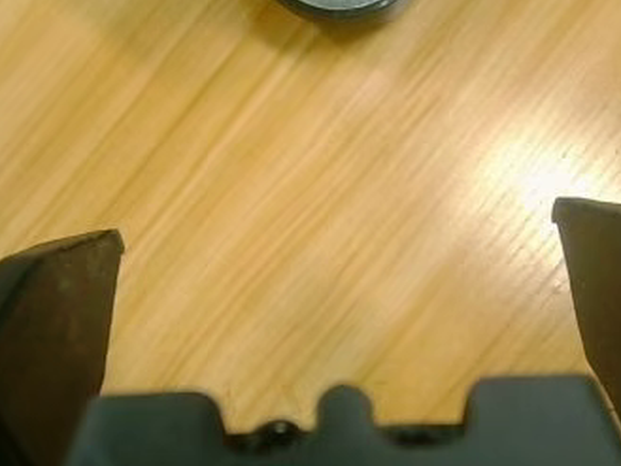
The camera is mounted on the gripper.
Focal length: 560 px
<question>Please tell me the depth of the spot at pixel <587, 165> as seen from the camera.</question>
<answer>around 20 cm</answer>
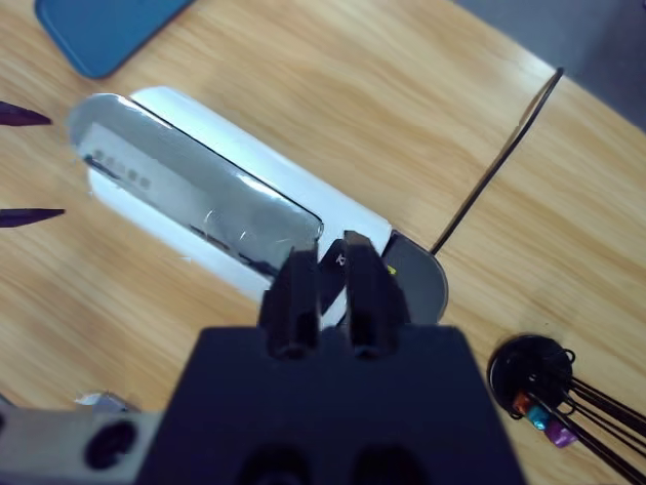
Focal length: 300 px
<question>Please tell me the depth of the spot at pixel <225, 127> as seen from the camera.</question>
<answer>around 21 cm</answer>
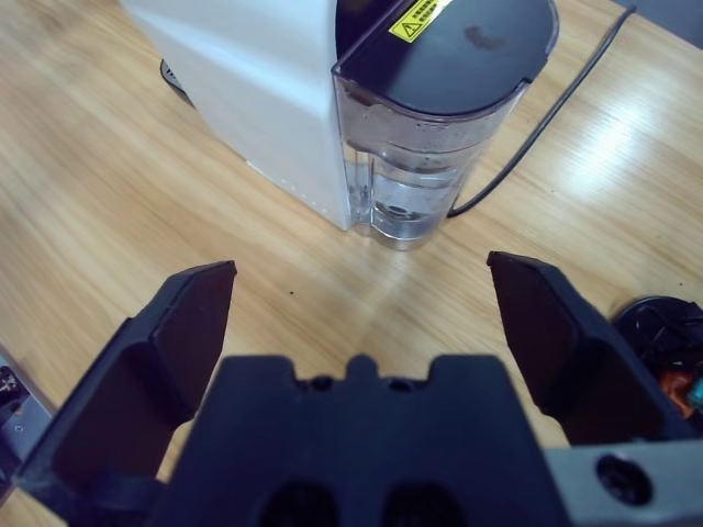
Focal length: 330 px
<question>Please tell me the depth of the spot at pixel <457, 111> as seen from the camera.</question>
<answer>around 13 cm</answer>
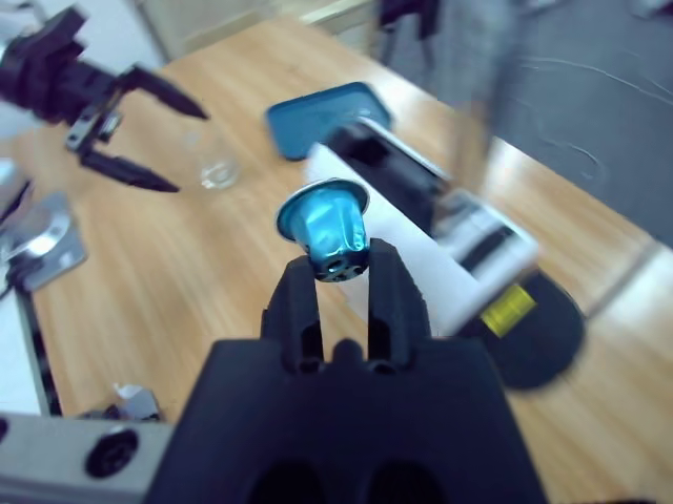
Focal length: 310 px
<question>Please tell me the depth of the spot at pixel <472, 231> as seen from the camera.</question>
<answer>around 22 cm</answer>
